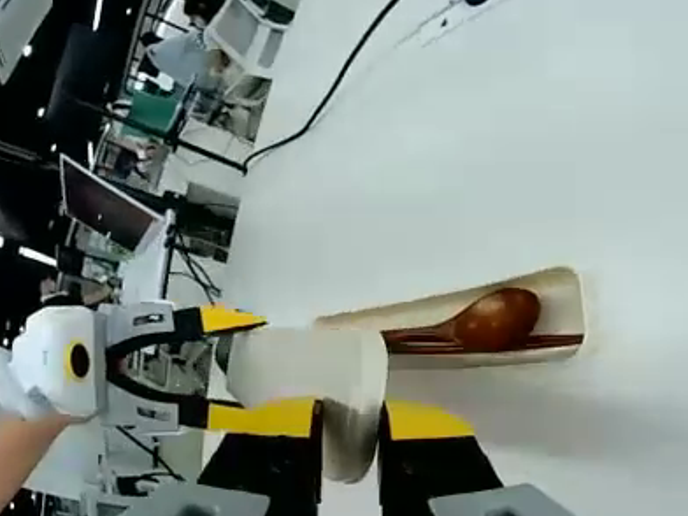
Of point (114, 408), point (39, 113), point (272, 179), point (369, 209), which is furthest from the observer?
point (39, 113)

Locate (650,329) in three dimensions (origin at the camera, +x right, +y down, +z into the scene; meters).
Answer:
(0.155, 0.039, 0.139)

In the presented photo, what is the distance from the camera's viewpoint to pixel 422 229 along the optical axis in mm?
293

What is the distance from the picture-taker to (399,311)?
270 millimetres

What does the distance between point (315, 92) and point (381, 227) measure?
322 millimetres

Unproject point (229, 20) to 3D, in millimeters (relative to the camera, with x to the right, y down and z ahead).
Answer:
(-682, -1392, 1786)

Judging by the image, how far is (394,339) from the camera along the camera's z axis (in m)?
0.270

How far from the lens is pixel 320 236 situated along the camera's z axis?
41.6cm

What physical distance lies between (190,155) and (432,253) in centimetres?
191.8

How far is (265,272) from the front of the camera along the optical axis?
50.9 centimetres

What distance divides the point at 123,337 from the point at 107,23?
20.470ft

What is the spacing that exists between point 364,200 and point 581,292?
23.2 cm

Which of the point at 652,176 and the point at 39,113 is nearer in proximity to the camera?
the point at 652,176

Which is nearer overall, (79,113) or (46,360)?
(46,360)

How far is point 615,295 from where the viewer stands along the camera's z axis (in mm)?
160

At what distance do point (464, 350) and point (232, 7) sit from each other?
235.0 cm

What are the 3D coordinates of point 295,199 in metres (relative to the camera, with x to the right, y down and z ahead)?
(-0.065, -0.079, 0.494)

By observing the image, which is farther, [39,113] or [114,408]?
[39,113]

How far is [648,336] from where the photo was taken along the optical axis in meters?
0.139

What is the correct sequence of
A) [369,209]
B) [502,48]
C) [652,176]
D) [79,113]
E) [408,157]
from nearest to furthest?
[652,176] → [502,48] → [408,157] → [369,209] → [79,113]

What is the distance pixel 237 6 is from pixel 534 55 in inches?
90.03

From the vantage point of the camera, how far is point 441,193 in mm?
285

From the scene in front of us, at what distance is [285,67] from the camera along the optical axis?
0.716 metres
